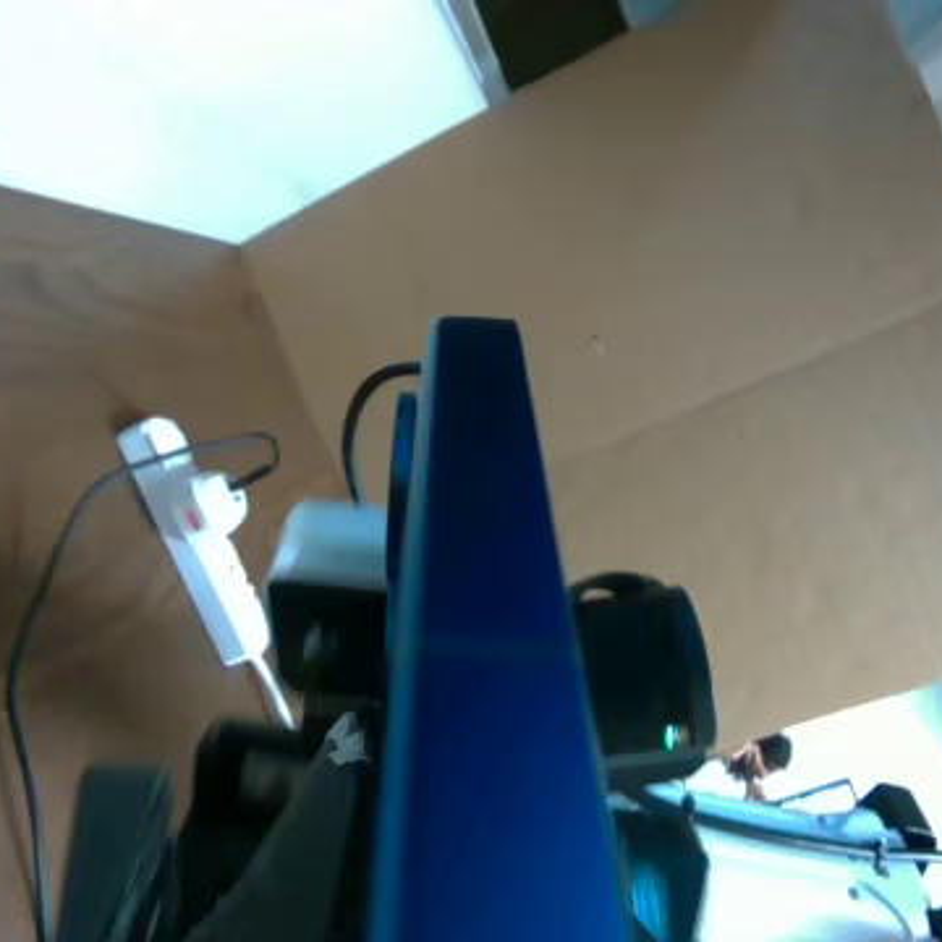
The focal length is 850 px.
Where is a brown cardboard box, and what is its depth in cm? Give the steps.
Position in the image: (694, 208)
Edges: (547, 79), (804, 717)
Size in pixels = sqrt((804 - 547)**2 + (717 - 79)**2) = 688 px
Physical size ~ 79.3 cm
Distance = focal length * physical size / size in pixels = 850 * 79.3 / 688 = 98.0 cm
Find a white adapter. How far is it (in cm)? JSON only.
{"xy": [194, 506], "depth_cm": 63.9}
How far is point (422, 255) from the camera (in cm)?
101.2
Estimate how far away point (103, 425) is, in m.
0.66
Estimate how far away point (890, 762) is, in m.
3.30
